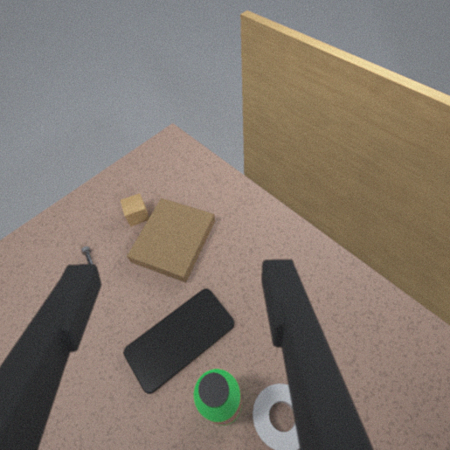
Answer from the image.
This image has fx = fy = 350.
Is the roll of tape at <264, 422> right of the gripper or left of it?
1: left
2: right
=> 2
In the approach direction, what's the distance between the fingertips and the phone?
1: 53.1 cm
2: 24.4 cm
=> 2
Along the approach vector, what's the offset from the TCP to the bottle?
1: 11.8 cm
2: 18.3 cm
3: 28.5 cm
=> 1
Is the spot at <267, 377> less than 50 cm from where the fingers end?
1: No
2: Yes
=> 2
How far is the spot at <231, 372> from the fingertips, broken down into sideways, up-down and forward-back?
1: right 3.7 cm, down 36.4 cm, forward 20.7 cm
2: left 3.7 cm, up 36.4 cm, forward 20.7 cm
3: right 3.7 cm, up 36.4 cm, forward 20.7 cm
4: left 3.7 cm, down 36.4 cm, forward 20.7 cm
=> 1
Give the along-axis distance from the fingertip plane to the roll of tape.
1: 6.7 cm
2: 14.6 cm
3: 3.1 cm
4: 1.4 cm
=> 2
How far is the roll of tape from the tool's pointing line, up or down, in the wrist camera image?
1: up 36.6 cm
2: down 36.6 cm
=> 2
